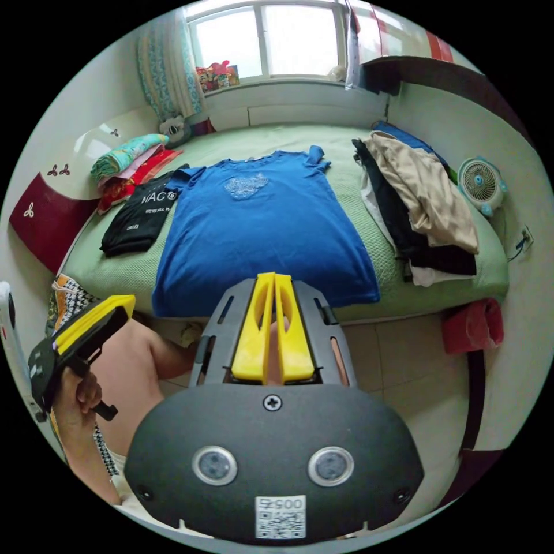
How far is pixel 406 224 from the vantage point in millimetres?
244

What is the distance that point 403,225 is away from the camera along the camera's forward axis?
0.25 meters

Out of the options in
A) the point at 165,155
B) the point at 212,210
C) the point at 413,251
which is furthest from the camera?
the point at 165,155

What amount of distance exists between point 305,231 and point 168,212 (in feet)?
1.50

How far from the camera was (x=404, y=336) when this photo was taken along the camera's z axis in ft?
2.18

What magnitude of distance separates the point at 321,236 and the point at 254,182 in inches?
12.31

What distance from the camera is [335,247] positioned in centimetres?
30.1

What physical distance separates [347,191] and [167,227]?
54.1 cm

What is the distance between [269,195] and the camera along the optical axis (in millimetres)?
405

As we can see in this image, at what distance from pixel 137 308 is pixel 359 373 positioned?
0.91 m

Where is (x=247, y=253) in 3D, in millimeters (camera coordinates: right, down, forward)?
(-66, -59, 320)

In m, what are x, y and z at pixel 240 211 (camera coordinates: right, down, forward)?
(-0.103, -0.182, 0.384)

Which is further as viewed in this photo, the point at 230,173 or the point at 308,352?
the point at 230,173

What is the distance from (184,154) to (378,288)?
1.41 meters

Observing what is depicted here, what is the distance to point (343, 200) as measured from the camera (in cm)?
36.9

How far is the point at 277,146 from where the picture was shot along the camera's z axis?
64.5 centimetres

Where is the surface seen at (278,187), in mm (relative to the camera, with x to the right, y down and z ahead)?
(-6, -273, 420)

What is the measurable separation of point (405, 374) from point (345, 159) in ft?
3.31

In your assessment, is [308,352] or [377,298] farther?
[377,298]

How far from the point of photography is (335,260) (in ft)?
0.96

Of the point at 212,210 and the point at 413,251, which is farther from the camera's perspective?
the point at 212,210

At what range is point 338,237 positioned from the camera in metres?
0.31

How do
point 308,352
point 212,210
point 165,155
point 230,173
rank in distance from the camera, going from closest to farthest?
point 308,352
point 212,210
point 230,173
point 165,155
